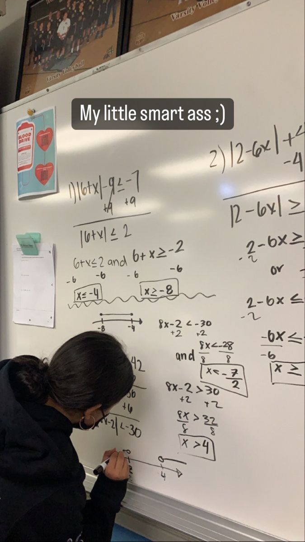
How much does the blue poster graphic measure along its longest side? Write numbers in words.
One foot.

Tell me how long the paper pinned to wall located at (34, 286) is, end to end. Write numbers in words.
One foot.

